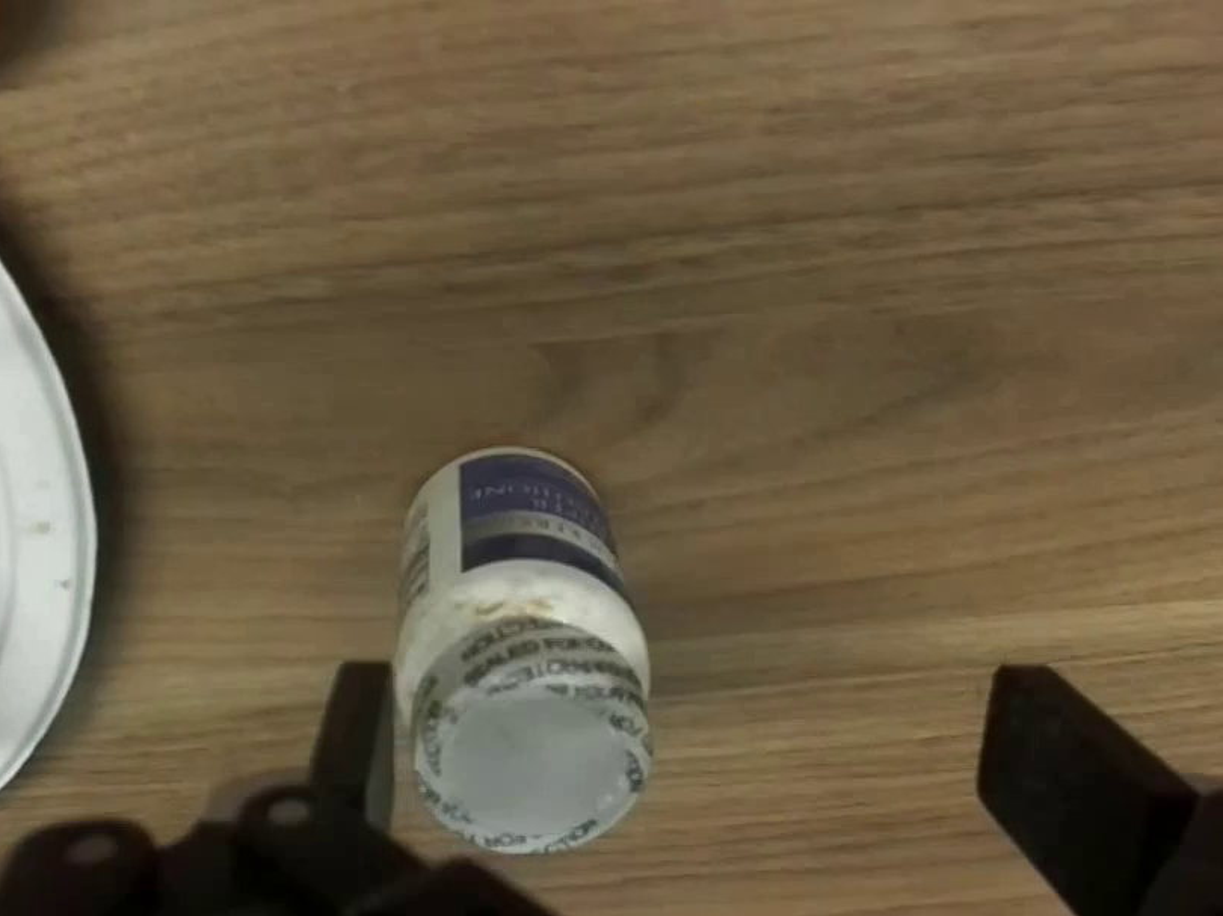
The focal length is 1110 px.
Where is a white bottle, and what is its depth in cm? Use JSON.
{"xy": [521, 669], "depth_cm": 17.8}
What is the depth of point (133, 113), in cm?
21.1
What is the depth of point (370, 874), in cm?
10.3
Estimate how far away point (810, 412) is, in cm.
24.4
